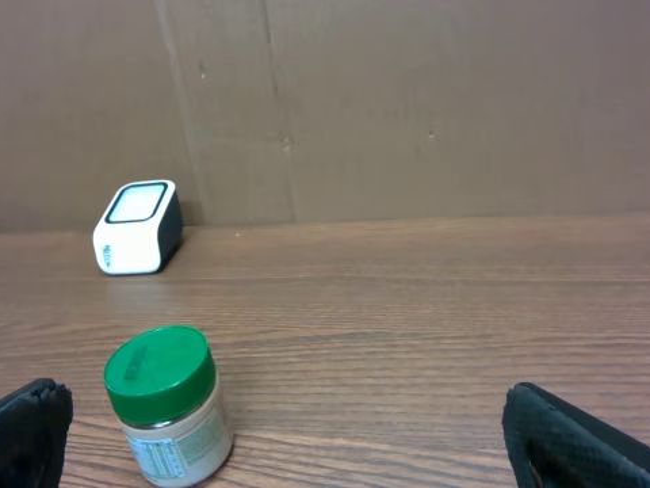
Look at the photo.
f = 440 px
Is the spot at 257,225 nearer the camera than the spot at 550,136 is? Return a boolean.
False

Is the spot at 423,172 nearer the camera than the spot at 8,353 is? Return a boolean.
False

Is the spot at 564,105 nearer the camera than the spot at 267,311 is? Return a boolean.
False

